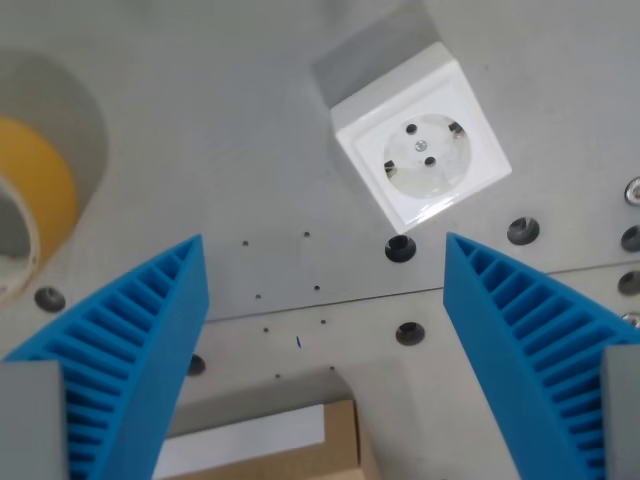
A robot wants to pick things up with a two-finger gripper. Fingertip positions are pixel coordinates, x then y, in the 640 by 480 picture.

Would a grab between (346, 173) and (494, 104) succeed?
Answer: Yes

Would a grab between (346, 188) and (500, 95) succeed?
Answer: Yes

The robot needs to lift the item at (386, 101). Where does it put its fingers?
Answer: [[344, 180], [495, 91]]

